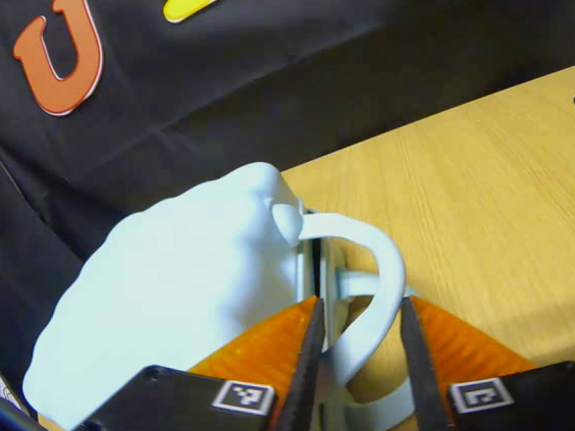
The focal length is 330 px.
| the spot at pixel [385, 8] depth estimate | 0.360 m |
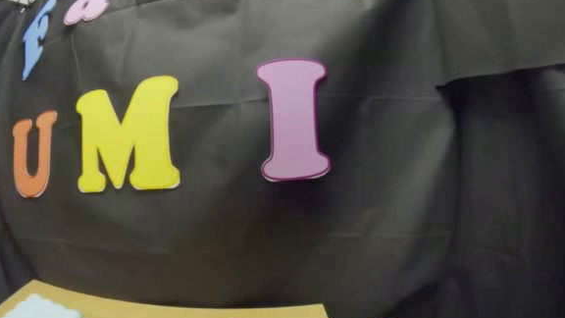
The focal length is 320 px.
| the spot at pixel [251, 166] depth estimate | 0.716 m |
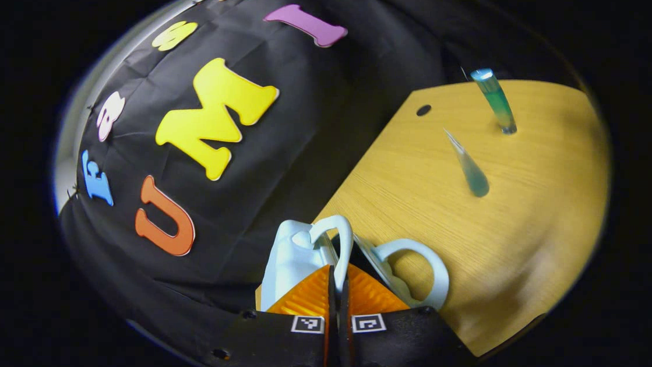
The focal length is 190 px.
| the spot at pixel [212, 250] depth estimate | 0.535 m |
